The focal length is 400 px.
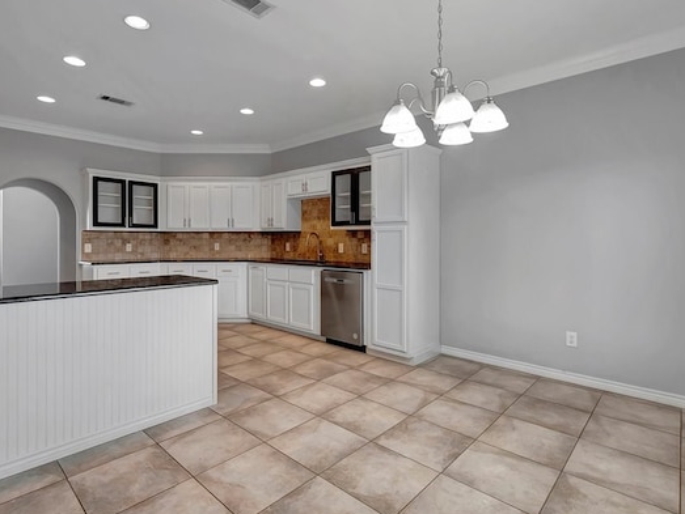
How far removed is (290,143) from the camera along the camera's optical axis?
232 inches

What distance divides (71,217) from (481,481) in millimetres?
5802

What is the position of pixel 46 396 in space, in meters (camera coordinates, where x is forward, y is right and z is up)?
(2.21, -1.67, -0.79)

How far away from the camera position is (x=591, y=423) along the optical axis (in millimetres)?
2879

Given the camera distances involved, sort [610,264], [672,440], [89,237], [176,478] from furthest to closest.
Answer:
[89,237] > [610,264] > [672,440] > [176,478]

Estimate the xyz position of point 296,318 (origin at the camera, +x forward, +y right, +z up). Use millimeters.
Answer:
(5210, -606, -789)

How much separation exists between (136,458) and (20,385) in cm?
75

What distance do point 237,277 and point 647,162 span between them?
4.86 m

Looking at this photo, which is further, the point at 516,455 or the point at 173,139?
the point at 173,139

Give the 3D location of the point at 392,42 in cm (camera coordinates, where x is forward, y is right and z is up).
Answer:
(298, 37, 164)

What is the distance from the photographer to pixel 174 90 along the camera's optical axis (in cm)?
387

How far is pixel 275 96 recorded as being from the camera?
4082 mm

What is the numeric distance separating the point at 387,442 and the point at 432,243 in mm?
2244

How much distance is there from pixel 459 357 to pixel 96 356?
3.32m

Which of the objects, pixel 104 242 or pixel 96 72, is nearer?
pixel 96 72

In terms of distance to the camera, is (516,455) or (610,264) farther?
(610,264)

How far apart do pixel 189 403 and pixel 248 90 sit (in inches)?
116

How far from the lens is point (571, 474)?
89.9 inches

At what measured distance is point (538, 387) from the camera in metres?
3.51

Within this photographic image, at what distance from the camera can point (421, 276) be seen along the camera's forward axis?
4125 mm

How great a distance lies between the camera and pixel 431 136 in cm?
432

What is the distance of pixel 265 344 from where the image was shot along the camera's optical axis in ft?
15.7

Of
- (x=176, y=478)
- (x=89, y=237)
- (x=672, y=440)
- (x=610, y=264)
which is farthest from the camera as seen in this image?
(x=89, y=237)
